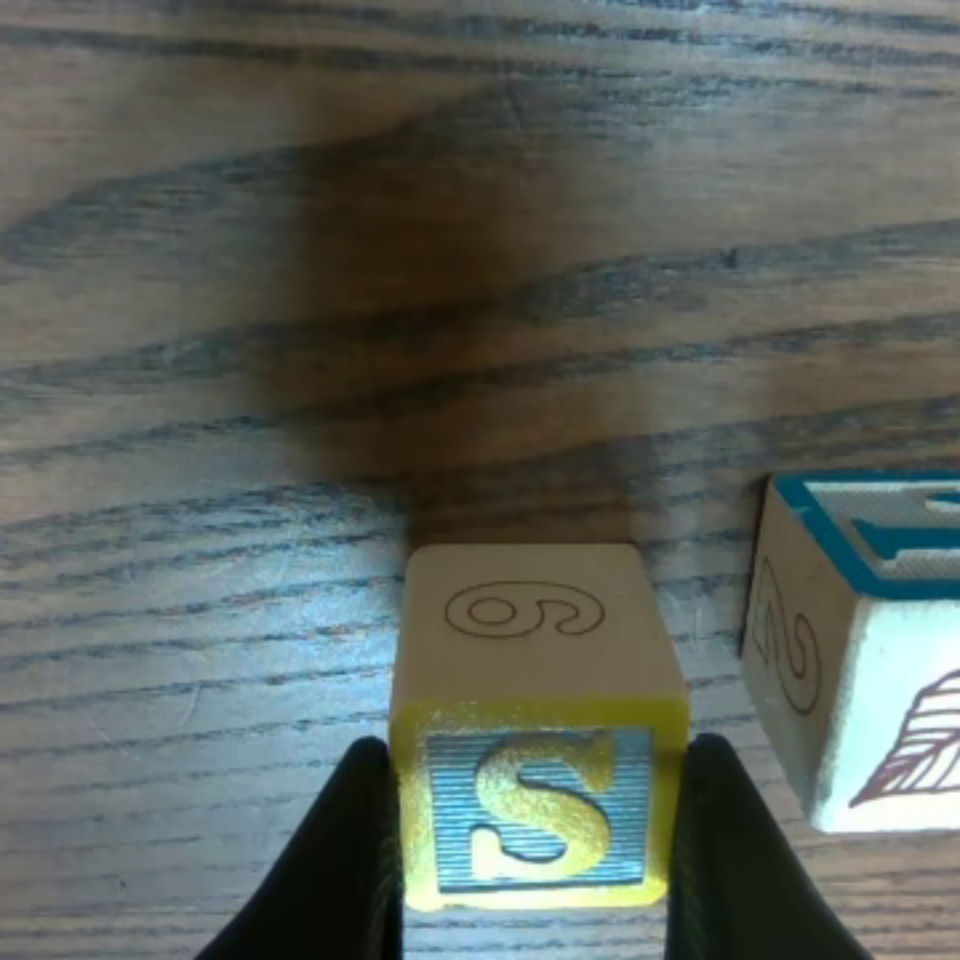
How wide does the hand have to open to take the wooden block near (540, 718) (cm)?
2.9 centimeters.
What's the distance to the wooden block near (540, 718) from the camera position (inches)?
3.3 inches.
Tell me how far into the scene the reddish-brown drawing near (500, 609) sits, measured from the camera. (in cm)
9.6 centimeters.
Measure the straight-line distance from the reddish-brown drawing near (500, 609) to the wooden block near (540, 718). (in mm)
16 millimeters.
